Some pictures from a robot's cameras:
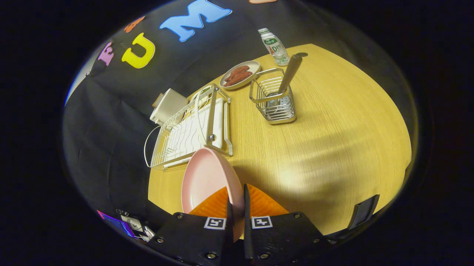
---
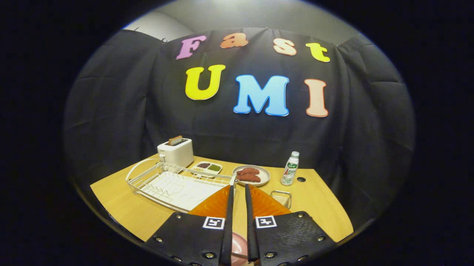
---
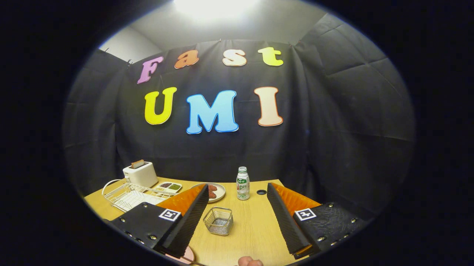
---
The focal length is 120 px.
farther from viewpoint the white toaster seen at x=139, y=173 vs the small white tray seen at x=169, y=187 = small white tray
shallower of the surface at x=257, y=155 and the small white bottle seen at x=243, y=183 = small white bottle seen at x=243, y=183
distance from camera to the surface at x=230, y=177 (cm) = 75.8
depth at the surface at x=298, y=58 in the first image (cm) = 10.4
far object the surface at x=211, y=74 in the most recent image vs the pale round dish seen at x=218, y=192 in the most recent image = surface at x=211, y=74 in the most recent image
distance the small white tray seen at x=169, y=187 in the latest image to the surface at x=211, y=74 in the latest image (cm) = 89.4
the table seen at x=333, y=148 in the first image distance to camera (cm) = 16.7
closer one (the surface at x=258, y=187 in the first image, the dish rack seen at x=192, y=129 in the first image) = surface at x=258, y=187 in the first image
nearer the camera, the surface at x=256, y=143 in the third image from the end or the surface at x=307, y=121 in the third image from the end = surface at x=307, y=121 in the third image from the end
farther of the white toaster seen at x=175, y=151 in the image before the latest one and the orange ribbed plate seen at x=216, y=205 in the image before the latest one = white toaster
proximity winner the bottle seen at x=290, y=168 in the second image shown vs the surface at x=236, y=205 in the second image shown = surface at x=236, y=205 in the second image shown
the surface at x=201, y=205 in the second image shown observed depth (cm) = 8.6
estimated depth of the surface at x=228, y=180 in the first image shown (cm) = 11.6
